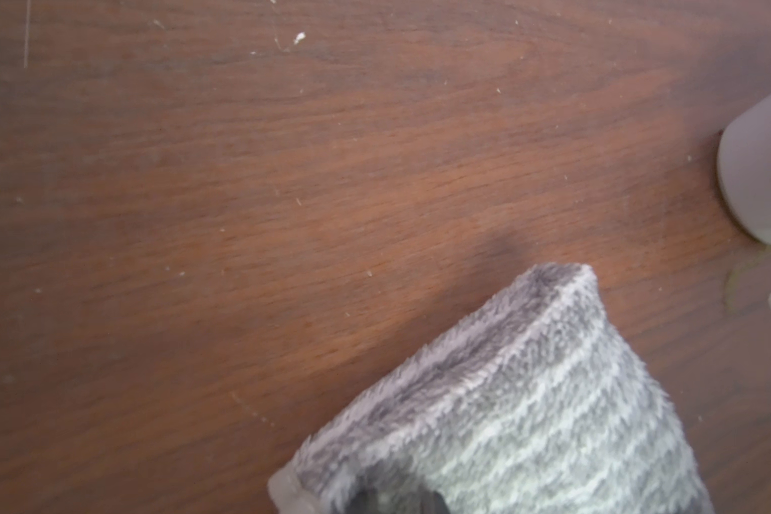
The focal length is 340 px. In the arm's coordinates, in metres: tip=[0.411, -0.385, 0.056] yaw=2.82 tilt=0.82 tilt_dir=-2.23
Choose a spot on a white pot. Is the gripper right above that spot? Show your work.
White pot: at (768, 178)
Spot straight below the gripper: (393, 481)
Gap right in the picture ≈ 0.211 m
Gap up in the picture ≈ 0.129 m
Picture right, in the arm's axes = (cos(yaw), sin(yaw)) = (cos(2.82), sin(2.82)) = (-0.949, 0.316)
Picture up, in the arm's axes = (-sin(yaw), cos(yaw)) = (-0.316, -0.949)
Move = gap right · picture right + gap up · picture up = 0.211 · (-0.949, 0.316) + 0.129 · (-0.316, -0.949) = (-0.241, -0.056) m
Goal = tip + move = (0.411, -0.385) + (-0.241, -0.056) = (0.170, -0.441) m
Distance to move = √((-0.241)² + (-0.056)²) = 0.247 m
Lined up (within 0.02 m)? 0.247 ≥ 0.02, so no
